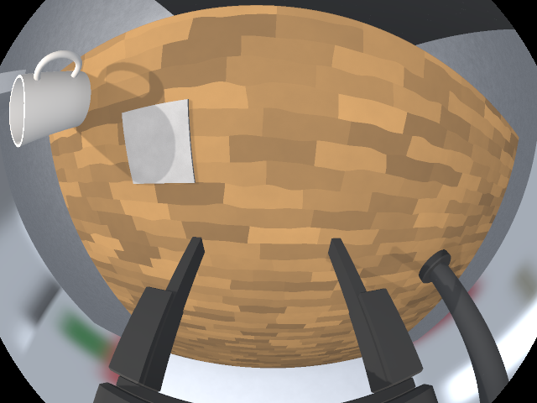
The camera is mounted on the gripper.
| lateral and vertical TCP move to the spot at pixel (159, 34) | 11.9 centimetres left and 20.5 centimetres up |
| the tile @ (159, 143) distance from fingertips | 16.4 centimetres |
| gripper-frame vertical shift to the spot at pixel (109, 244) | 10.1 centimetres down |
